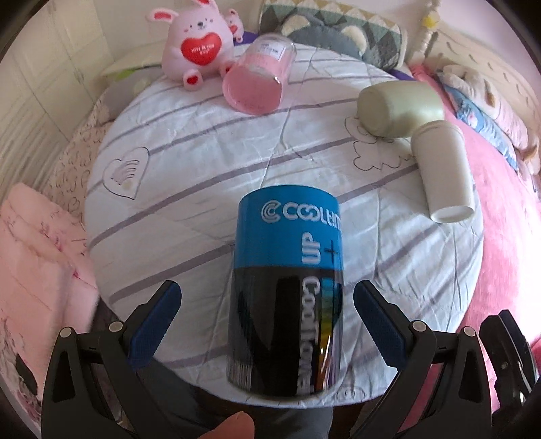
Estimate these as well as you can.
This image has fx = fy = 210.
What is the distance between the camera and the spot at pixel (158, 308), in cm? 8.2
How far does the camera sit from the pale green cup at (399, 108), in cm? 15.9
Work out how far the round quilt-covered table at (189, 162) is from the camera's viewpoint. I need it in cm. 18.2
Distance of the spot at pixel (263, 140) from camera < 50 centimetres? yes
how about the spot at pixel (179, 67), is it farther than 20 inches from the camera no
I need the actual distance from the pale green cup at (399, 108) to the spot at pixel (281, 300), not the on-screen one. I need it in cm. 21.4
